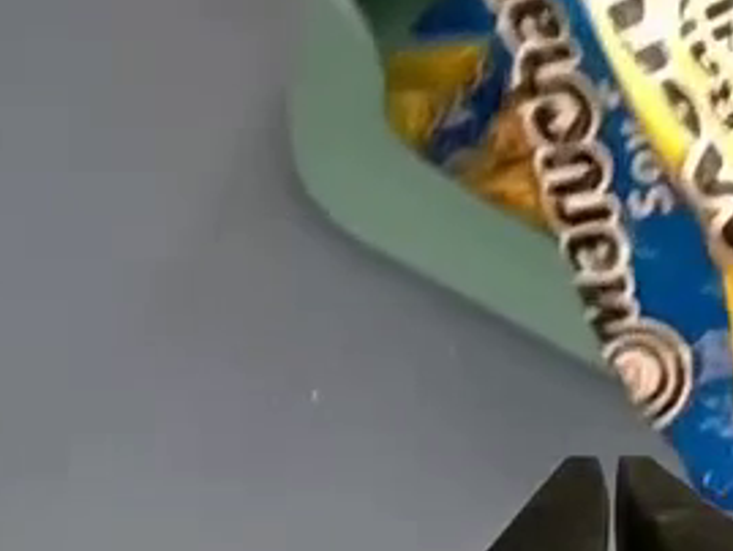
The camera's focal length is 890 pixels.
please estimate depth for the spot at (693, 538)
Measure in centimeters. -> 7.8 centimeters.
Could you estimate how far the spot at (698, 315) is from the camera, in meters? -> Its depth is about 0.111 meters.
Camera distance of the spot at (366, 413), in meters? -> 0.188 meters from the camera.
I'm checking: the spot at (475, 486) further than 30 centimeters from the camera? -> no
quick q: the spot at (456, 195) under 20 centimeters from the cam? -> yes
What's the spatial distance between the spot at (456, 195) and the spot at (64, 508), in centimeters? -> Somewhere around 8.9 centimeters.
